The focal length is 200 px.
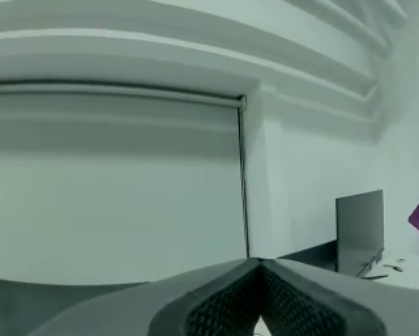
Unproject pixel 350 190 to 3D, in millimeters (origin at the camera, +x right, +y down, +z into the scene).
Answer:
(816, 139, 955)

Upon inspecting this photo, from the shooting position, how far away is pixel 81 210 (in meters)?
0.788

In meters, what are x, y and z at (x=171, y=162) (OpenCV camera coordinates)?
(-0.173, -0.023, 0.918)

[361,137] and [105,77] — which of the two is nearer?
[105,77]

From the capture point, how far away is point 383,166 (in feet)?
3.468

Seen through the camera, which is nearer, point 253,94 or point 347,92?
point 253,94

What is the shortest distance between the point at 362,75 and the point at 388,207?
981 millimetres

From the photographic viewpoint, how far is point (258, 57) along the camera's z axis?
35.78 inches

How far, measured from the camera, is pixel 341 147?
0.985m

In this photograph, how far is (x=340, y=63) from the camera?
93.9 cm

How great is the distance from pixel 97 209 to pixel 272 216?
72.7 centimetres

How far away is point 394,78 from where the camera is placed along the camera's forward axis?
95.8cm

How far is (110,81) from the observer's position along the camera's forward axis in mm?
874

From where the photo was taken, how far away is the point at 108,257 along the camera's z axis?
2.576ft

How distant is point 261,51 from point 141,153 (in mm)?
780

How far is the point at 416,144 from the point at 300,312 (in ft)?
5.069

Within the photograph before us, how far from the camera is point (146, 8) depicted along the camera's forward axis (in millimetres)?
700

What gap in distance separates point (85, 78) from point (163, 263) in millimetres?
892

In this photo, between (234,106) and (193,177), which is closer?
(193,177)

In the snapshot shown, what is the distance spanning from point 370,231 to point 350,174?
0.401 meters

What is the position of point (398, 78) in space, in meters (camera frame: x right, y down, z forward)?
(1.342, -0.671, 0.931)
